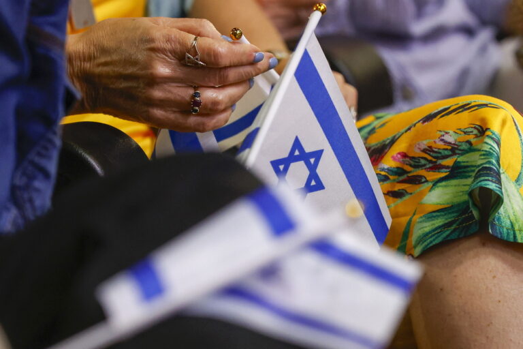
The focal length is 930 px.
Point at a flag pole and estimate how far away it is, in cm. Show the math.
Position in the image: (282, 84)
Edges: (246, 166), (321, 3)
Size in pixels = sqrt((321 - 246)^2 + (166 - 3)^2) = 179 px
True size: about 15.0 cm
Distance from the camera = focal length * true size / size in pixels = 930 * 15.0 / 179 = 77.9 cm
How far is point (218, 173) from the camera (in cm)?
57.9
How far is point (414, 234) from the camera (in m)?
0.850
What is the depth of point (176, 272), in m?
0.531
